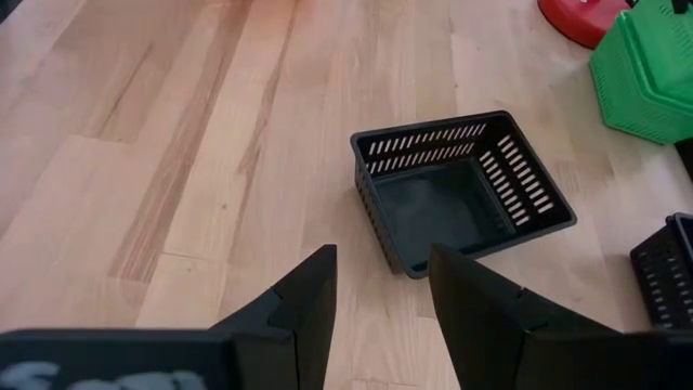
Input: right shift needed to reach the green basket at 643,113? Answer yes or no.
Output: yes
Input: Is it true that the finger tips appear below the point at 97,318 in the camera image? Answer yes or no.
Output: no
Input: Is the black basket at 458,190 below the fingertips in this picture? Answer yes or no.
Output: no
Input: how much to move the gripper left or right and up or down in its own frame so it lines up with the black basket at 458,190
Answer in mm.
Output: 88 millimetres right, 49 millimetres down
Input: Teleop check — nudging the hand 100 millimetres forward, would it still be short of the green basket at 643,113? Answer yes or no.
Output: yes
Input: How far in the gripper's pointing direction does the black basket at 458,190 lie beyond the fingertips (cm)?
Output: approximately 20.2 centimetres
